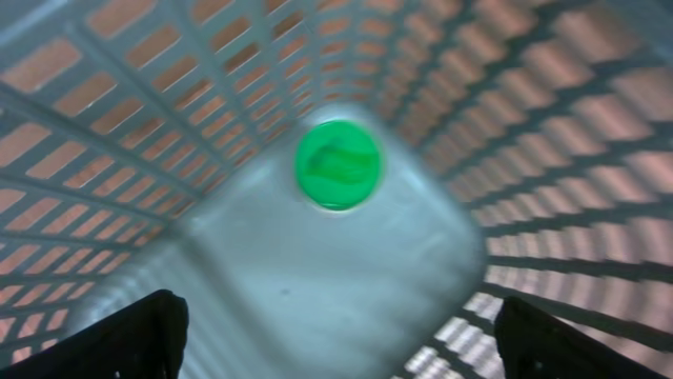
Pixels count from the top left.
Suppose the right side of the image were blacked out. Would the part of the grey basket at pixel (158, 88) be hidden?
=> no
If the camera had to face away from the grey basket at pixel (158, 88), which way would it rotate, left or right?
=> right
